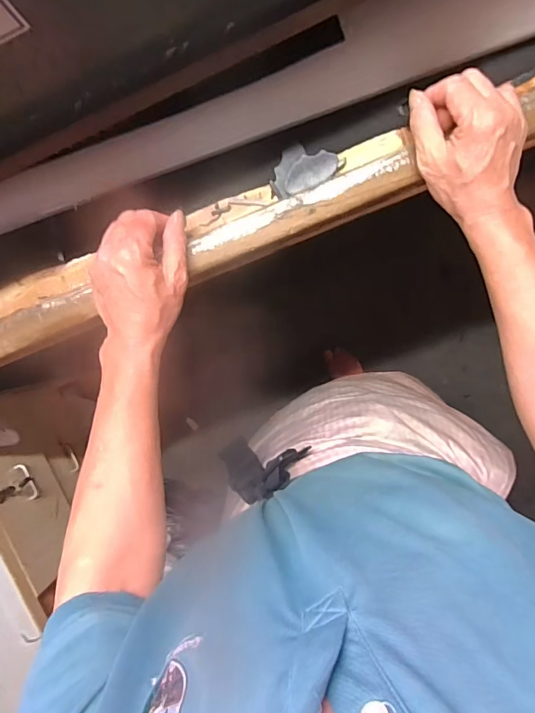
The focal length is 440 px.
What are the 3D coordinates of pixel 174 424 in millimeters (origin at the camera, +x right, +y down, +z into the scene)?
(-291, 213, 1388)

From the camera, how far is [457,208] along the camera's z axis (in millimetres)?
395

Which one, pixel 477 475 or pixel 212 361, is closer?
pixel 477 475

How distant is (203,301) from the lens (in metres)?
1.40

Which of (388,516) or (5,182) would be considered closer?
(388,516)

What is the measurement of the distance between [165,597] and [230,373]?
3.623 ft

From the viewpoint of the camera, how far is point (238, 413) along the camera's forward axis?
1451mm

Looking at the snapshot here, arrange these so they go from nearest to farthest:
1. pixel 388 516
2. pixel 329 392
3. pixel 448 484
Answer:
pixel 388 516
pixel 448 484
pixel 329 392

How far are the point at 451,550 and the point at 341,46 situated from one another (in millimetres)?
409

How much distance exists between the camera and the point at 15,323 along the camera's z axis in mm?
450

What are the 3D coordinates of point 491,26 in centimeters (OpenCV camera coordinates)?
(20.1, -29.6, 39.8)

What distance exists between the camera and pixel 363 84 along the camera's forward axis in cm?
40.5

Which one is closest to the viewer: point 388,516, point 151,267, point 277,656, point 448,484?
point 277,656

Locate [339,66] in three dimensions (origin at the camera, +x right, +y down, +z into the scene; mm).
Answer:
(64, -259, 396)

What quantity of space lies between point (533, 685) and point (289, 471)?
0.959 feet

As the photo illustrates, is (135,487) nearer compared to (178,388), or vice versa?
(135,487)

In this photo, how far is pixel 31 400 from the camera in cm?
86.5

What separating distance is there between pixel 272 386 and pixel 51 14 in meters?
1.25

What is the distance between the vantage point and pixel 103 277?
1.292 ft

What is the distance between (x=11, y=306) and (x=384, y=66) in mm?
439

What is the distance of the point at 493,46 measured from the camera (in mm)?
402

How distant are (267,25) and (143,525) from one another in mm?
423

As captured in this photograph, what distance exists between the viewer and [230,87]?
404 mm
